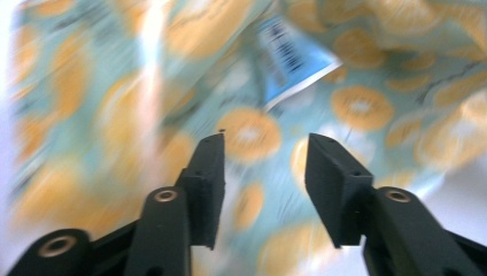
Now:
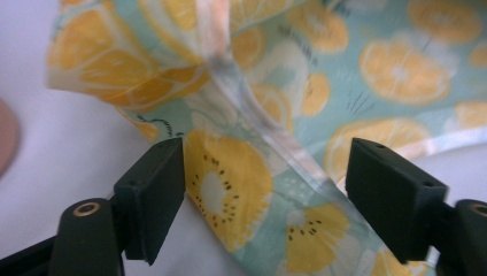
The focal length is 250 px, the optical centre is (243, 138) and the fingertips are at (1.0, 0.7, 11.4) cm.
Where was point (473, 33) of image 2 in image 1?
[387, 117]
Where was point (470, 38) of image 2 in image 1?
[385, 122]
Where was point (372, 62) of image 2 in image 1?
[302, 159]
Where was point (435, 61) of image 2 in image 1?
[356, 150]
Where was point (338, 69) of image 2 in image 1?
[273, 172]
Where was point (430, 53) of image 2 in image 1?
[351, 143]
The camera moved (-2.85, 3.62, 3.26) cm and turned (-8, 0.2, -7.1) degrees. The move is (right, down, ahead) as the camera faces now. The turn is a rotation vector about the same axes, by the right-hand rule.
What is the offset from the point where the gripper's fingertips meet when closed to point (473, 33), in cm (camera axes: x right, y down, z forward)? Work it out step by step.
In image 1: (387, 117)
Lens distortion: small
Corrected for the turn = (387, 117) rotated by (8, -0.2, 7.1) degrees = (392, 100)
Disparity in x = 392 - 473 = -81 px
Pixels from centre = 392 - 243 = 149 px
Depth = (focal length × move right - pixels from centre × move ahead) / disparity = (250 × (-2.85) - 149 × 3.26) / (-81) = (-712.5 - 485.74) / (-81) = -1198.24 / (-81) = 14.8 cm
Right of the camera = (x - centre x) × depth / focal length = (473 - 243) × 14.8 / 250 = 13.6 cm
Down from the camera = (y - centre y) × depth / focal length = (33 - 138) × 14.8 / 250 = -6.2 cm
From the fingertips = (right, down, depth) - fingertips = (13.6, -6.2, 14.8) - (1.0, 0.7, 11.4) = (12.6, -6.9, 3.4) cm
Between the fingers? no
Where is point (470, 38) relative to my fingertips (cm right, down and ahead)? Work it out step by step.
In image 1: (385, 122)
Lens distortion: small
Corrected for the turn = (385, 122) rotated by (8, -0.2, 7.1) degrees = (389, 105)
Disparity in x = 389 - 470 = -81 px
Pixels from centre = 389 - 243 = 146 px
Depth = (focal length × move right - pixels from centre × move ahead) / disparity = (250 × (-2.85) - 146 × 3.26) / (-81) = (-712.5 - 475.96) / (-81) = -1188.46 / (-81) = 14.7 cm
Right of the camera = (x - centre x) × depth / focal length = (470 - 243) × 14.7 / 250 = 13.3 cm
Down from the camera = (y - centre y) × depth / focal length = (38 - 138) × 14.7 / 250 = -5.9 cm
From the fingertips = (right, down, depth) - fingertips = (13.3, -5.9, 14.7) - (1.0, 0.7, 11.4) = (12.3, -6.6, 3.3) cm
Between the fingers? no
